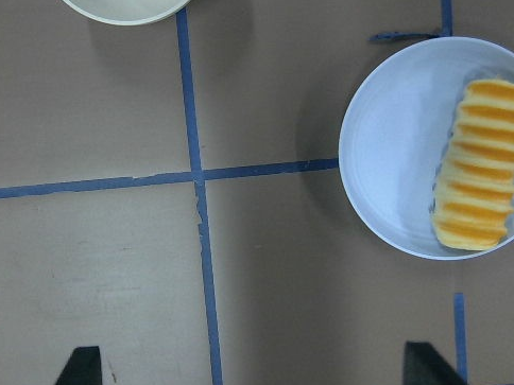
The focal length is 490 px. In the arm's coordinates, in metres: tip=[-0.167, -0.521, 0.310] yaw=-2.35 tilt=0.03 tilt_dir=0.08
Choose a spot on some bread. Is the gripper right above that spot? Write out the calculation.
Bread: at (476, 189)
Spot straight below the gripper: (232, 209)
Offset right in the image ~ 0.216 m
Offset up in the image ~ 0.022 m
Image right, in the arm's axes = (cos(yaw), sin(yaw)) = (cos(-2.35), sin(-2.35)) = (-0.703, -0.711)
Image up, in the arm's axes = (-sin(yaw), cos(yaw)) = (0.711, -0.703)
Move = offset right * image right + offset up * image up = 0.216 * (-0.703, -0.711) + 0.022 * (0.711, -0.703) = (-0.136, -0.169) m
Target = tip + move = (-0.167, -0.521) + (-0.136, -0.169) = (-0.303, -0.690) m
Distance to move = sqrt((-0.136)**2 + (-0.169)**2) = 0.217 m
Lined up (within 0.02 m)? 0.217 >= 0.02, so no
